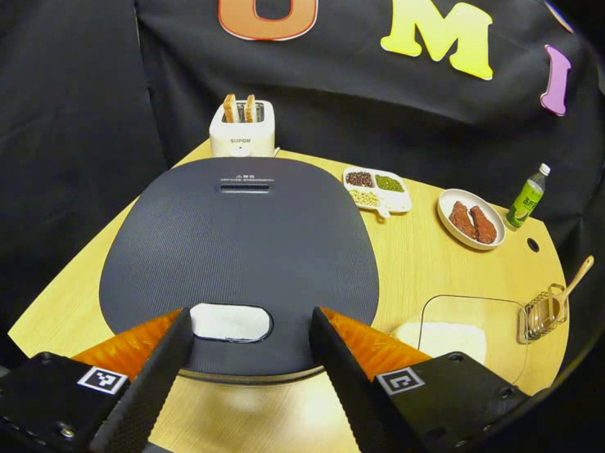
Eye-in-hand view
Q1. How distant is the wooden table near (433, 262) from the dark grey rice cooker near (239, 245)? A rough figure will do.
A1. 34 centimeters.

Q2. Please verify whether the lens is less than 31 centimeters from the wooden table near (433, 262).
A2. No.

Q3. The white toaster near (242, 127) — depth? A rough figure will do.
A3. 39 centimeters.

Q4. Could you estimate how far the dark grey rice cooker near (239, 245) is from the camera? A rough figure will do.
A4. 19 centimeters.

